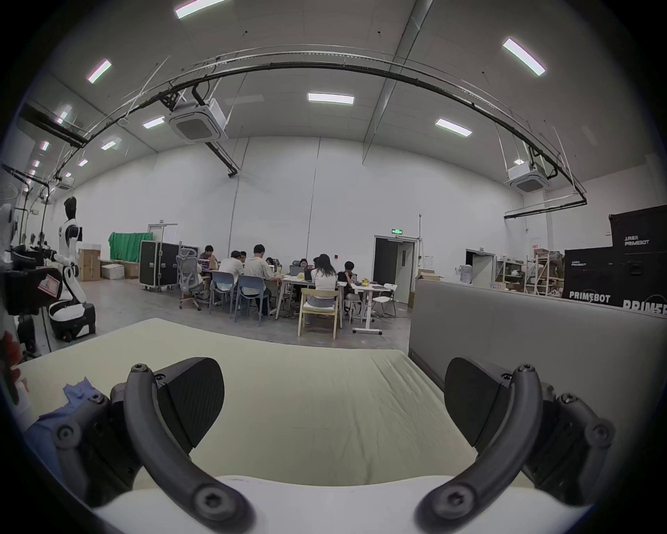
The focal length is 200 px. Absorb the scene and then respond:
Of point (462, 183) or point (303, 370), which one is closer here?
point (303, 370)

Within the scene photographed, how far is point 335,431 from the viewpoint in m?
0.509

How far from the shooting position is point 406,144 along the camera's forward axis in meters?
5.777

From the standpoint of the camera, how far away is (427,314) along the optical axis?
3.389 ft

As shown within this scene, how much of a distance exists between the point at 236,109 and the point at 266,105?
0.974 m

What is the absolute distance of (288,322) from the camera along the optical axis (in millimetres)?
3419

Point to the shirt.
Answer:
(76, 394)

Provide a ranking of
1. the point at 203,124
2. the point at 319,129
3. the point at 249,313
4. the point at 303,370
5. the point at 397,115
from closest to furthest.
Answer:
the point at 303,370 → the point at 203,124 → the point at 249,313 → the point at 397,115 → the point at 319,129

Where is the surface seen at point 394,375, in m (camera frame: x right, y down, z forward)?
(0.321, 0.570, 0.918)

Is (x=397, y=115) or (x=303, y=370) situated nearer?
(x=303, y=370)

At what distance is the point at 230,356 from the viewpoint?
0.947 meters

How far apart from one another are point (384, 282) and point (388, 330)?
366.2cm

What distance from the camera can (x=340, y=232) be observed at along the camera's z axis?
237.95 inches

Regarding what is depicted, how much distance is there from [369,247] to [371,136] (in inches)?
132.23

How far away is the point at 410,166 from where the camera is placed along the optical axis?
618.4 centimetres

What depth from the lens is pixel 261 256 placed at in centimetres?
327.6

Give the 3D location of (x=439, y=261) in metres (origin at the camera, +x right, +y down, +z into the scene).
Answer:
(3.713, -0.193, 6.319)

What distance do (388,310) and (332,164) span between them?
4.879 metres
